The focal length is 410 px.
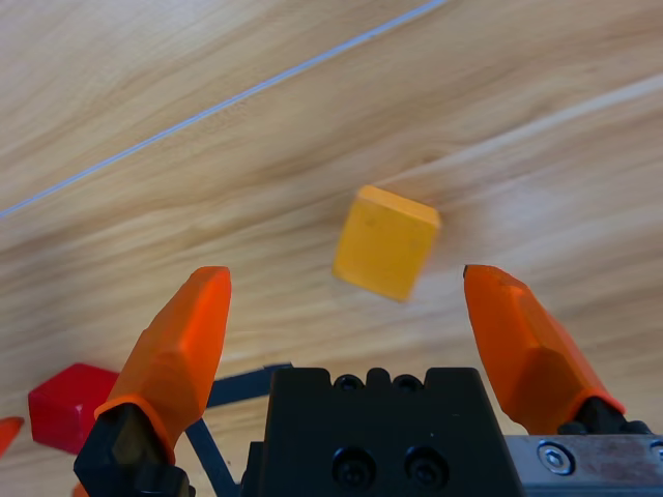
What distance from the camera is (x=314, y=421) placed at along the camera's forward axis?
72mm

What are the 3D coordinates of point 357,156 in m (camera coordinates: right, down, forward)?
(0.014, -0.051, 0.208)

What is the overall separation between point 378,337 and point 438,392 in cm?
15.9

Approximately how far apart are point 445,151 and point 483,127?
0.02m

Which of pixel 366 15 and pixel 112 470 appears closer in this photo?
pixel 112 470

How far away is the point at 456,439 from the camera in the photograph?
69 mm

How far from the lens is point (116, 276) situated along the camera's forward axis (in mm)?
265

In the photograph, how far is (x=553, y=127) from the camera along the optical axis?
0.606 ft

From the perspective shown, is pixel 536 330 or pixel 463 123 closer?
pixel 536 330

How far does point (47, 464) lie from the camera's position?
1.105 feet

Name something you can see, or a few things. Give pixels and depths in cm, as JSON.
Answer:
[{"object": "red cube", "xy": [68, 408], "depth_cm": 25.3}, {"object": "yellow cube", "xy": [386, 242], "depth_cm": 17.8}]

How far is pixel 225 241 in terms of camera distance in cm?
23.9

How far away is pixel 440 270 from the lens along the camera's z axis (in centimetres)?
21.6

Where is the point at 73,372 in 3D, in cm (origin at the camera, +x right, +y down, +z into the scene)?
(-18.2, 8.1, 28.3)

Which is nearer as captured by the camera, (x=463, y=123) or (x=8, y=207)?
(x=463, y=123)

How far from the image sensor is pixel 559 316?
20.8cm

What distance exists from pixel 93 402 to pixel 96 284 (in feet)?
0.25

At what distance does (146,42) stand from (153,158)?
0.200ft
